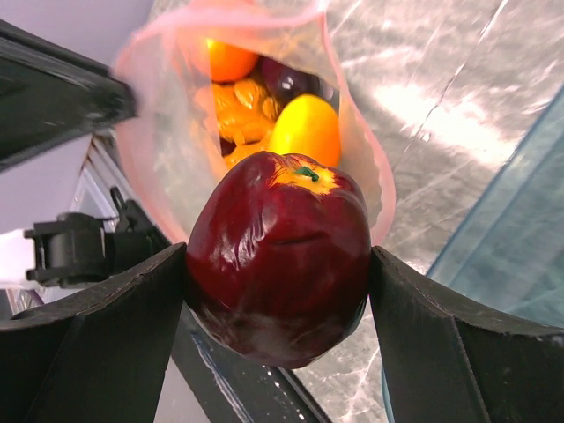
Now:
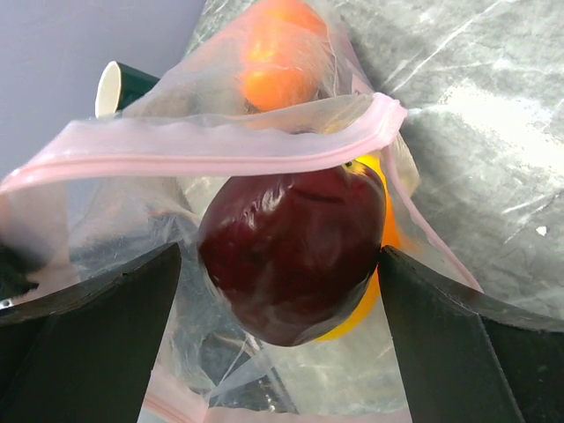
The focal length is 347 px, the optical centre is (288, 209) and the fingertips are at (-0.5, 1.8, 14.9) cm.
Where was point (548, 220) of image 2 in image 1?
[429, 129]
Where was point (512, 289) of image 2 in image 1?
[412, 184]
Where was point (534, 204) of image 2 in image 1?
[419, 120]
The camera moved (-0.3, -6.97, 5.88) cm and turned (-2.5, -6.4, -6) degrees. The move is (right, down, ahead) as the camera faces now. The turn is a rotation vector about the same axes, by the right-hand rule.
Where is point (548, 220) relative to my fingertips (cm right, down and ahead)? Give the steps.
Match in image 1: (429, 129)
Lens distortion: small
Corrected for the turn = (429, 129) rotated by (2.5, 6.4, 6) degrees = (487, 126)
Disparity in y = 126 − 220 = -94 px
Pixels from centre = 126 − 209 = -83 px
Depth = (focal length × move down − pixels from centre × move ahead) / disparity = (347 × (-6.97) − (-83) × 5.88) / (-94) = (-2418.59 − (-488.04)) / (-94) = -1930.55 / (-94) = 20.5 cm
Right of the camera ≈ 15.6 cm
Down from the camera ≈ 0.7 cm
From the fingertips = (right, down, depth) − fingertips = (15.6, 0.7, 20.5) − (-0.5, 1.8, 14.9) = (16.1, -1.1, 5.6) cm
If I closed now, would that point be between the fingertips? no
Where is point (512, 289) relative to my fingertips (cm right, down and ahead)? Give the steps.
Match in image 1: (412, 184)
Lens distortion: small
Corrected for the turn = (412, 184) rotated by (2.5, 6.4, 6) degrees = (461, 183)
Disparity in y = 183 − 289 = -106 px
Pixels from centre = 183 − 209 = -26 px
Depth = (focal length × move down − pixels from centre × move ahead) / disparity = (347 × (-6.97) − (-26) × 5.88) / (-106) = (-2418.59 − (-152.88)) / (-106) = -2265.71 / (-106) = 21.4 cm
Right of the camera ≈ 14.0 cm
Down from the camera ≈ 5.0 cm
From the fingertips = (right, down, depth) − fingertips = (14.0, 5.0, 21.4) − (-0.5, 1.8, 14.9) = (14.5, 3.2, 6.5) cm
If I closed now, would that point be between the fingertips? no
